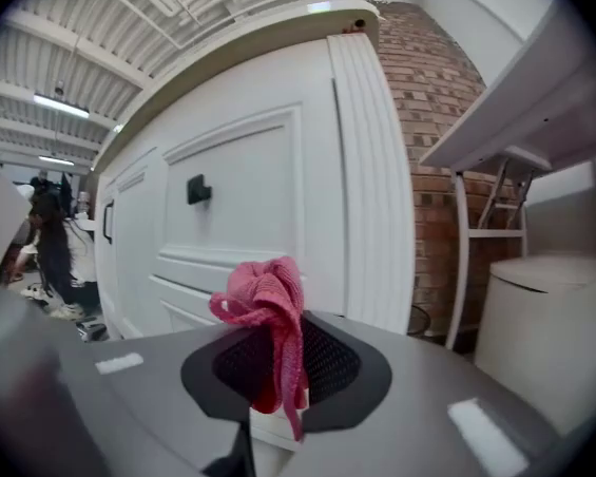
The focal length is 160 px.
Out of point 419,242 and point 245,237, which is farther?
point 419,242

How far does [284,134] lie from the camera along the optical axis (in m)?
0.138

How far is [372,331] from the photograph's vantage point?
7.0 centimetres

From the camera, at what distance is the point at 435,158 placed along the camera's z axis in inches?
14.81

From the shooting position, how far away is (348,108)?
0.117 metres

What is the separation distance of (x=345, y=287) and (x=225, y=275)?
12.2cm

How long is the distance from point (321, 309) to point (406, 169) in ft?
0.442

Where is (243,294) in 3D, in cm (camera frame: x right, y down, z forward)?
(-3.4, 3.5, 9.2)

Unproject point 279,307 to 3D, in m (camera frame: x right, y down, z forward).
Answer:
(-0.010, 0.038, 0.084)

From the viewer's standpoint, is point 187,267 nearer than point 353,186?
No

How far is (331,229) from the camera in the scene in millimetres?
126

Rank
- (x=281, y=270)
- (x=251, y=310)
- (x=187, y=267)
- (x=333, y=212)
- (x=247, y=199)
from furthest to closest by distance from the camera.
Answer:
(x=187, y=267) > (x=247, y=199) > (x=333, y=212) > (x=281, y=270) > (x=251, y=310)

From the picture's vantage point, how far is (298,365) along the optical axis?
8.6cm

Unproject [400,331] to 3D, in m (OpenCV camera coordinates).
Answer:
(0.085, 0.077, 0.109)

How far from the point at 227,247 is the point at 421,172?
707 mm

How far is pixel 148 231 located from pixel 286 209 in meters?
0.253

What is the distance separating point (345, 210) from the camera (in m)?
0.122

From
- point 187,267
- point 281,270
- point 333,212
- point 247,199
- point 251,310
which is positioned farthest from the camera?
point 187,267

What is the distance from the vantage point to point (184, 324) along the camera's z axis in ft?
0.631

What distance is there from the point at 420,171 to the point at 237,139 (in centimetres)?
66.6

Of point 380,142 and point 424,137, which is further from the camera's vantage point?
point 424,137

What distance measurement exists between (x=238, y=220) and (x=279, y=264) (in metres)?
0.076

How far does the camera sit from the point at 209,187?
0.164m
